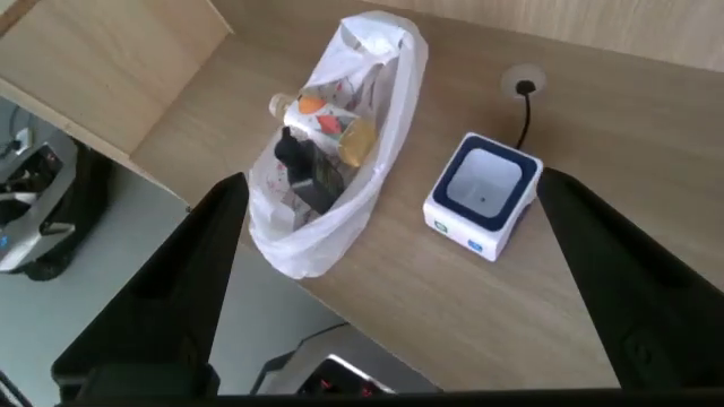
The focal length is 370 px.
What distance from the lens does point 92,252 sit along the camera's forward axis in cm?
174.7

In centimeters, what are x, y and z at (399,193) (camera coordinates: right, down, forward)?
(5.3, -1.2, 49.9)

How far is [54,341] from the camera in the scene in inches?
62.54

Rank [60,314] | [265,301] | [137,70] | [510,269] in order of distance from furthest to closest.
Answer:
[60,314], [265,301], [137,70], [510,269]

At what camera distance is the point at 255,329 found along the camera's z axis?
127.6 centimetres

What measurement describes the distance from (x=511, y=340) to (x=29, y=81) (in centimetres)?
75.6

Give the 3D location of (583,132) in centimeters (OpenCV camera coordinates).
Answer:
(27.6, -8.7, 45.5)

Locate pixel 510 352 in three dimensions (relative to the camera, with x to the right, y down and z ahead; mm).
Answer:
(156, 156, 382)

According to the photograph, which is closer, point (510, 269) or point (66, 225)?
point (510, 269)

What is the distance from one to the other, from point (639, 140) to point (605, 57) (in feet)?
0.435

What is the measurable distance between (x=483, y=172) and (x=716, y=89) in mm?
295

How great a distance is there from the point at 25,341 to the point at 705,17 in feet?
7.813

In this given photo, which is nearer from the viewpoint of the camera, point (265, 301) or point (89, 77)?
point (89, 77)

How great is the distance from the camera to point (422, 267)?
44.8 centimetres

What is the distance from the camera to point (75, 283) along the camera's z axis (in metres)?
1.697

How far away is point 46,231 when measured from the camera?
1.652m

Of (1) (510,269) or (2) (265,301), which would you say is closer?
(1) (510,269)

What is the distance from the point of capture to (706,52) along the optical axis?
0.419m

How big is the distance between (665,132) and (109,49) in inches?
32.22

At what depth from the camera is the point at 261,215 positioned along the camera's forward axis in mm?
433

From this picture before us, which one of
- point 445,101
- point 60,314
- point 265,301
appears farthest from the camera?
point 60,314

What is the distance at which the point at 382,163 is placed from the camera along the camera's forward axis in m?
0.422

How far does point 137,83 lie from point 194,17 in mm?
164
